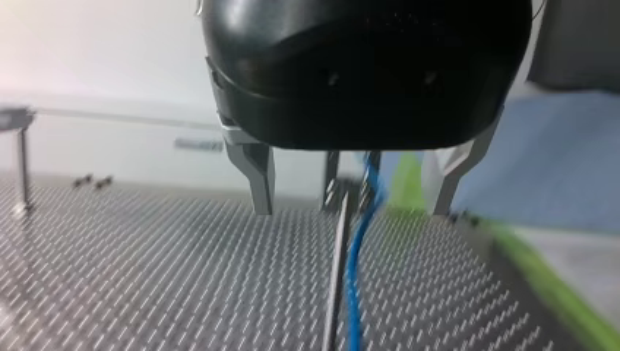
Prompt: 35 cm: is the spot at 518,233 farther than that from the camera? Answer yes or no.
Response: yes

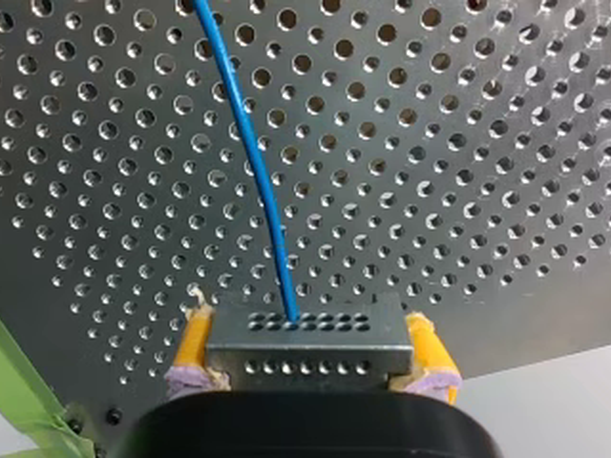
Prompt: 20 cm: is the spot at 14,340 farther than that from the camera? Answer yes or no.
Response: yes

